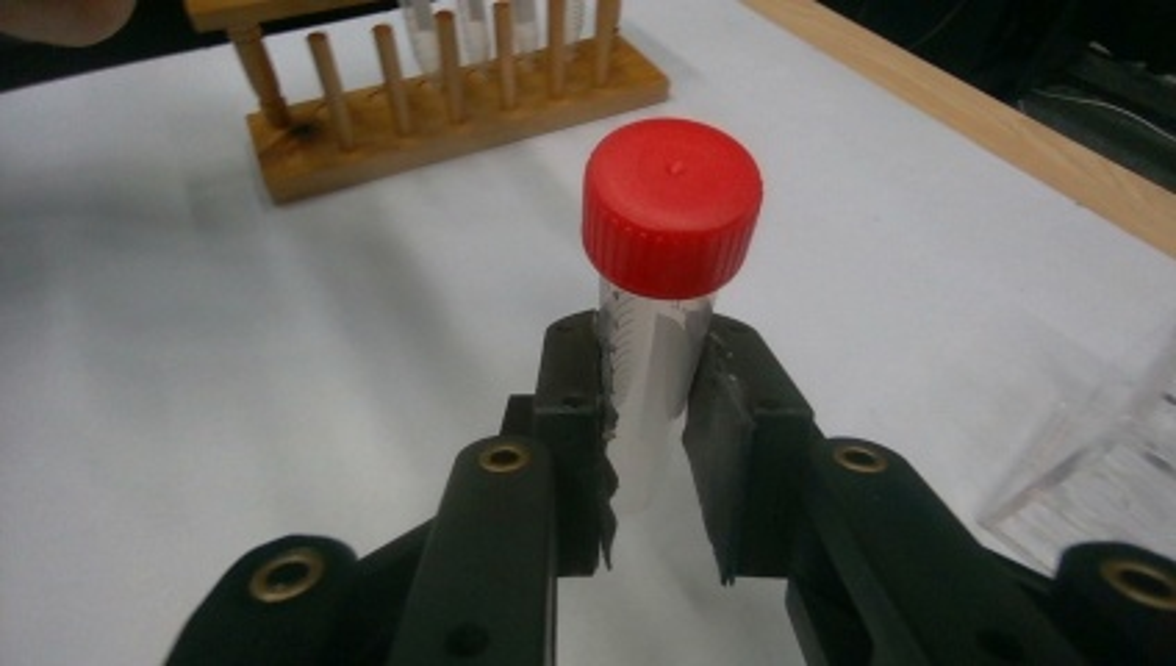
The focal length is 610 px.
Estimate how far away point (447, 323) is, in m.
0.27
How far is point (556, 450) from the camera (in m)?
0.08
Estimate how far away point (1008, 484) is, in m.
0.22
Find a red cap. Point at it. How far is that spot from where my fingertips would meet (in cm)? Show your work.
Where the fingertips would meet: at (634, 367), depth ≈ 11.2 cm
Red cap: at (672, 173), depth ≈ 5.7 cm
Ahead = object depth - fingertip depth = 5.7 - 11.2 = -5.5 cm
Right of the fingertips ≈ -0.1 cm
Down from the fingertips ≈ -2.2 cm
Straight-line distance = sqrt(ahead^2 + right^2 + down^2) = sqrt((-5.5)^2 + (-0.1)^2 + (-2.2)^2) = 5.9 cm
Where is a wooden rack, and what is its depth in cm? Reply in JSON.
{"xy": [339, 140], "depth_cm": 31.4}
